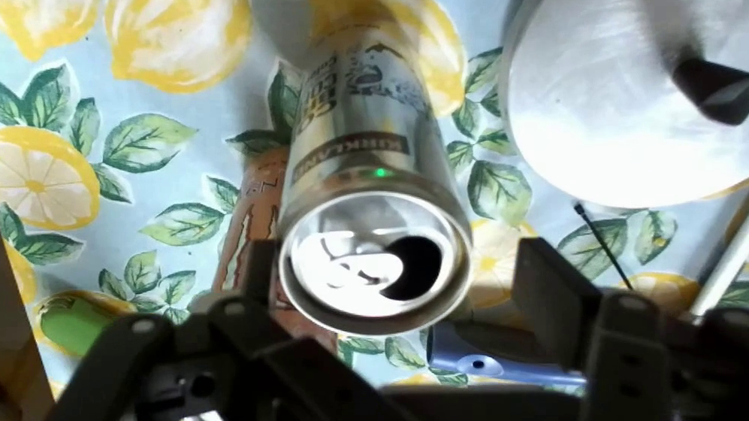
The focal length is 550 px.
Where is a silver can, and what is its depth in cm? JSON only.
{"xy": [375, 231], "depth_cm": 14.7}
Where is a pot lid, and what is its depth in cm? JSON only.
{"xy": [639, 108], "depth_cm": 25.8}
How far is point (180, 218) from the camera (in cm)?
34.5
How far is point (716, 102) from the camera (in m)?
0.219
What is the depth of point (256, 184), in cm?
27.8
